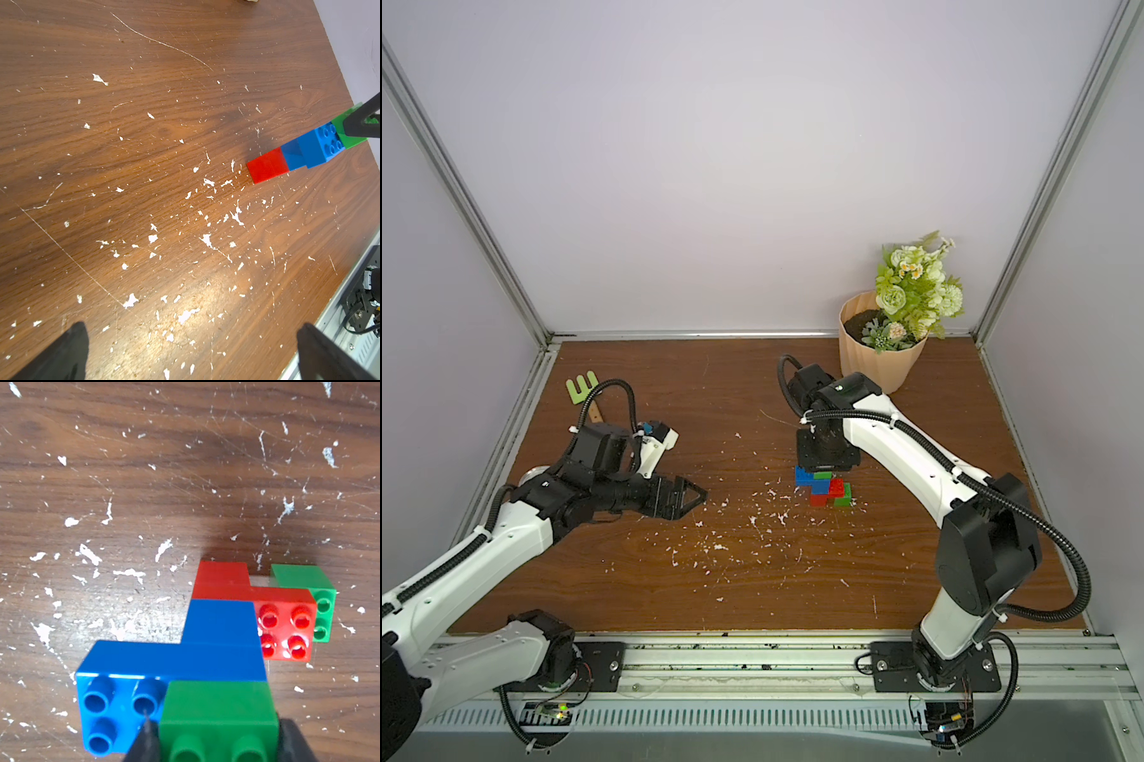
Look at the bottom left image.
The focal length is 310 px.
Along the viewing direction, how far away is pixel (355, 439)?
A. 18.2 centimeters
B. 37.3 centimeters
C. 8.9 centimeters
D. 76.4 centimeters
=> A.
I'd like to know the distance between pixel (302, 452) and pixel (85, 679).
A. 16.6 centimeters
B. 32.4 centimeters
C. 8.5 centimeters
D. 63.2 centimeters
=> A.
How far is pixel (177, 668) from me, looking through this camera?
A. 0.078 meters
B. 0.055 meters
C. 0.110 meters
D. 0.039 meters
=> C.
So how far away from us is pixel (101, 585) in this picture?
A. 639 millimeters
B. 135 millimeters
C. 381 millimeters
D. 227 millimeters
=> D.
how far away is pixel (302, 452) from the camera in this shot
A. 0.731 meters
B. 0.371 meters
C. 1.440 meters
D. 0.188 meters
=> D.
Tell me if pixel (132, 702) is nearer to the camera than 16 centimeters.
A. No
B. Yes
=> B.
